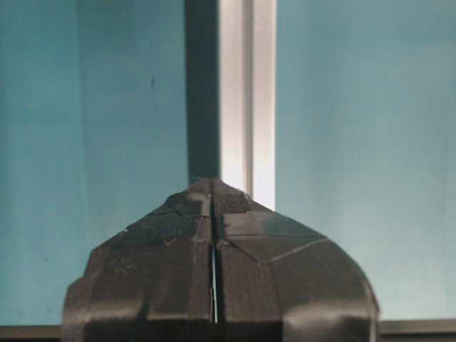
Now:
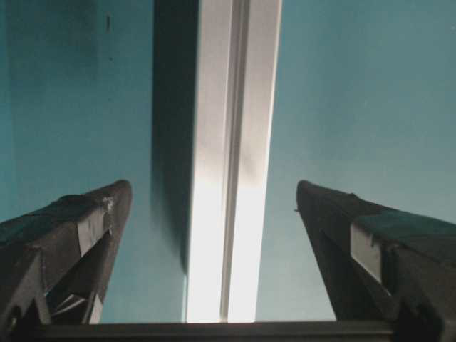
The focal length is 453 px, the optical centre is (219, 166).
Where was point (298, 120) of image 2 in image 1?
[301, 143]
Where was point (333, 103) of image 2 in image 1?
[327, 129]
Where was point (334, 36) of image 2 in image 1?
[322, 79]
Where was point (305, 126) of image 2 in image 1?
[307, 147]
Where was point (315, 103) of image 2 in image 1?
[314, 129]
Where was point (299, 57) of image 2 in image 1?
[298, 96]
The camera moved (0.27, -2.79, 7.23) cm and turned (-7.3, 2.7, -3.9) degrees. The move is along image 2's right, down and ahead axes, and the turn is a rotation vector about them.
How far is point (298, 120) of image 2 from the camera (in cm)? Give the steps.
In image 1: (301, 143)
Lens distortion: small
Without the rotation = (301, 143) rotated by (7.3, -2.7, 3.9) degrees = (283, 90)
Parallax in y = 90 - 120 = -30 px
Pixels from centre = 90 - 166 = -76 px
Depth = (focal length × move down - pixels from centre × move ahead) / parallax = (453 × (-2.79) - (-76) × 7.23) / (-30) = (-1263.87 - (-549.48)) / (-30) = -714.39 / (-30) = 23.8 cm
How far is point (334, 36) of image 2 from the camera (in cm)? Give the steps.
In image 1: (322, 79)
Lens distortion: small
Without the rotation = (322, 79) rotated by (7.3, -2.7, 3.9) degrees = (310, 25)
Parallax in x = 310 - 334 = -24 px
Pixels from centre = 310 - 219 = 91 px
Depth = (focal length × move right - pixels from centre × move ahead) / parallax = (453 × 0.27 - 91 × 7.23) / (-24) = (122.31 - 657.93) / (-24) = -535.62 / (-24) = 22.3 cm
